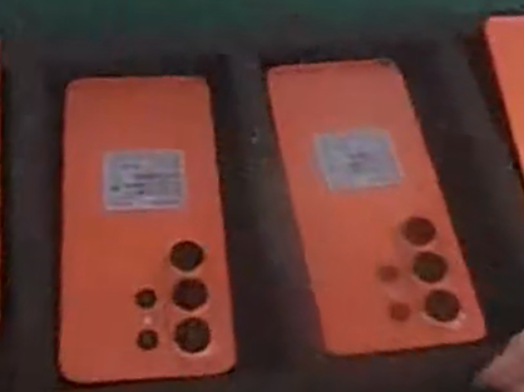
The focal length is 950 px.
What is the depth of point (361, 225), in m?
0.467
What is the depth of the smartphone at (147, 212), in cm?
46.0
